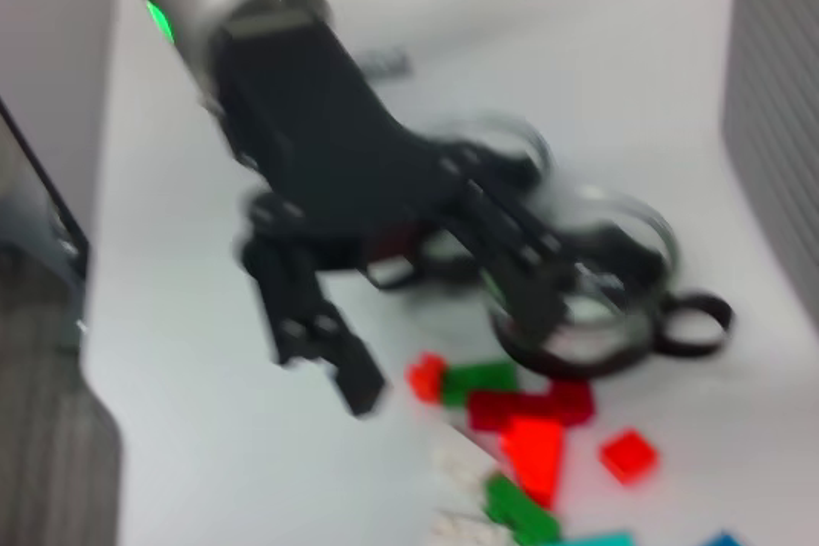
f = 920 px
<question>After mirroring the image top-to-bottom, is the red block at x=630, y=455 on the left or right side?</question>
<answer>right</answer>
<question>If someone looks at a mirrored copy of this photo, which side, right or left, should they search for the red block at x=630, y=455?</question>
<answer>left</answer>
